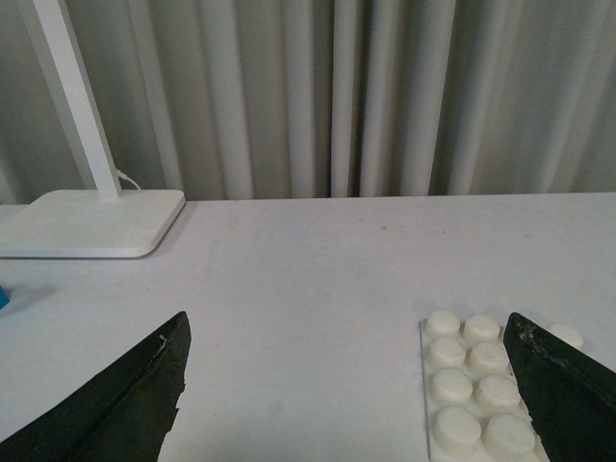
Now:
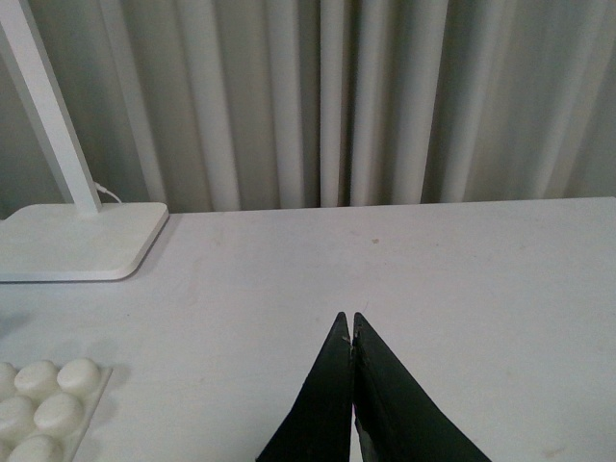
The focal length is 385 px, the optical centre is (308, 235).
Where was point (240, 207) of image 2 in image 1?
[253, 195]
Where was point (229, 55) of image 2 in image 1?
[247, 50]
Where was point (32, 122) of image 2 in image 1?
[59, 112]
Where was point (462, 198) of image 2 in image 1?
[469, 192]
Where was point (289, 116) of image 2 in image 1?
[302, 109]
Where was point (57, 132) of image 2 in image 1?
[84, 118]
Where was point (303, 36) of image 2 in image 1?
[318, 32]
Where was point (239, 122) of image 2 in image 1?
[254, 115]
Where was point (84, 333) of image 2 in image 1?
[106, 303]
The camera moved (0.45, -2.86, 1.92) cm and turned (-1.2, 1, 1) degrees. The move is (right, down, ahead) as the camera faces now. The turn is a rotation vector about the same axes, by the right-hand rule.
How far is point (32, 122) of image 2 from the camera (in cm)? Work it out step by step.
In image 1: (59, 112)
Lens distortion: small
With the camera's turn undone = (59, 112) rotated by (1.2, -1, -1) degrees = (45, 106)
Parallax in y = 106 - 122 = -16 px
Pixels from centre = 106 - 235 = -129 px
Depth = (focal length * move down - pixels from centre * move ahead) / parallax = (385 * (-2.86) - (-129) * 1.92) / (-16) = (-1101.1 - (-247.68)) / (-16) = -853.42 / (-16) = 53.3 cm
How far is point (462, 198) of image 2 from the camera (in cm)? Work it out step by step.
In image 1: (469, 192)
Lens distortion: small
With the camera's turn undone = (469, 192) rotated by (1.2, -1, -1) degrees = (461, 181)
Parallax in y = 181 - 198 = -17 px
Pixels from centre = 181 - 235 = -54 px
Depth = (focal length * move down - pixels from centre * move ahead) / parallax = (385 * (-2.86) - (-54) * 1.92) / (-17) = (-1101.1 - (-103.68)) / (-17) = -997.42 / (-17) = 58.7 cm
